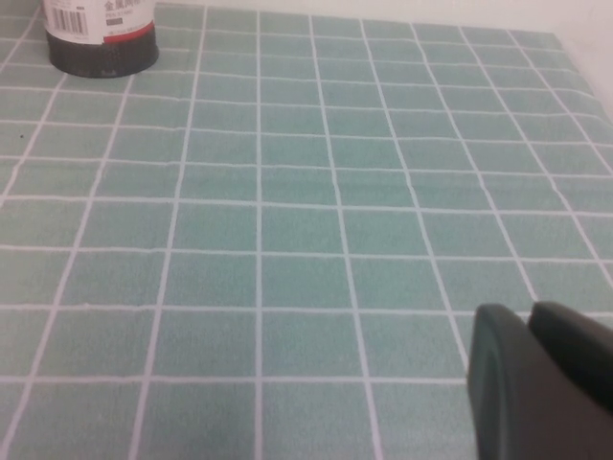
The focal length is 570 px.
Need the farther of the spot at <514, 264> and the spot at <597, 427> from the camera. Answer: the spot at <514, 264>
Less than 20 cm between the lens and the spot at <173, 17>? True or false? Answer: false
What is the distance between the camera and the spot at <189, 16>? Answer: 47.6 cm
Depth to the spot at <519, 250>, please. Answer: 29.8 cm
Check if the spot at <536, 99> is closer to camera than the spot at <41, 412>. True or false? Answer: false
How far from the spot at <173, 17> is the spot at <597, 427>? Answer: 46.9 cm
How far do you reckon the spot at <189, 16> is from the spot at <514, 264>? Answer: 33.4 cm
